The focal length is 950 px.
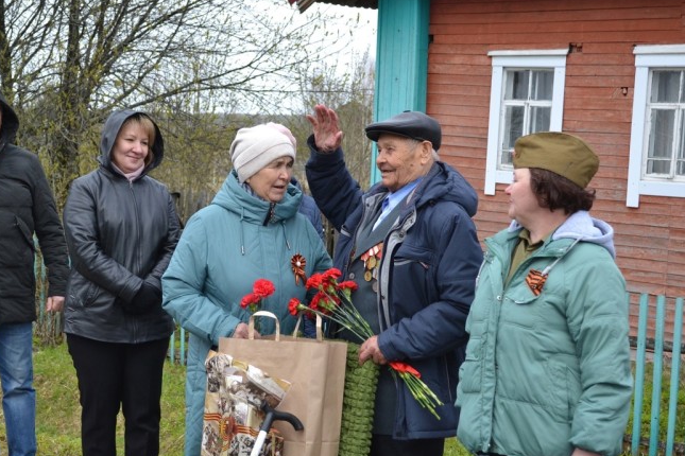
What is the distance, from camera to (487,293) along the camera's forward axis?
2.98 m

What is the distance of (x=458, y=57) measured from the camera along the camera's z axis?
11.1 metres

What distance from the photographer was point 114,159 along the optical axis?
442 centimetres

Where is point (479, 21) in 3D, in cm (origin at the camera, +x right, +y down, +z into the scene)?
(157, -237, 1095)

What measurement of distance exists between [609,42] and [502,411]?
809cm

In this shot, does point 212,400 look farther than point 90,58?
No

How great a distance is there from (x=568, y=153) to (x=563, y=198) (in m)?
0.14

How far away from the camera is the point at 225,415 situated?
10.2 ft

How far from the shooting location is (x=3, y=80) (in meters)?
11.0

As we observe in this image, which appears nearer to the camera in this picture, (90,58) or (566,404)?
(566,404)

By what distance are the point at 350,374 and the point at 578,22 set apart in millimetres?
8003

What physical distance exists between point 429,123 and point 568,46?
7.51m

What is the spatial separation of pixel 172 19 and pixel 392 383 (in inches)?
372

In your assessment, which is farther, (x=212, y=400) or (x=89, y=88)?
(x=89, y=88)

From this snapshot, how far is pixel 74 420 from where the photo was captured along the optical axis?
6979 millimetres

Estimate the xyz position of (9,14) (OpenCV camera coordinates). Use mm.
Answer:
(-3974, -2550, 11190)

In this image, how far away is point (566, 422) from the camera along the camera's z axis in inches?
111

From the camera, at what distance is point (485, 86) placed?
11004mm

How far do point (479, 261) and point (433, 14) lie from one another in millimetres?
8361

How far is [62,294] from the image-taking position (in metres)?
4.98

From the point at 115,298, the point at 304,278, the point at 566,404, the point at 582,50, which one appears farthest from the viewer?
the point at 582,50

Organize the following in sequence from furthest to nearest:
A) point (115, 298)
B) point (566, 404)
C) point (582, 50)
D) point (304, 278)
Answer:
1. point (582, 50)
2. point (115, 298)
3. point (304, 278)
4. point (566, 404)

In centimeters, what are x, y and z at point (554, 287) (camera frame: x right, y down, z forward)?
(62, 18, 283)
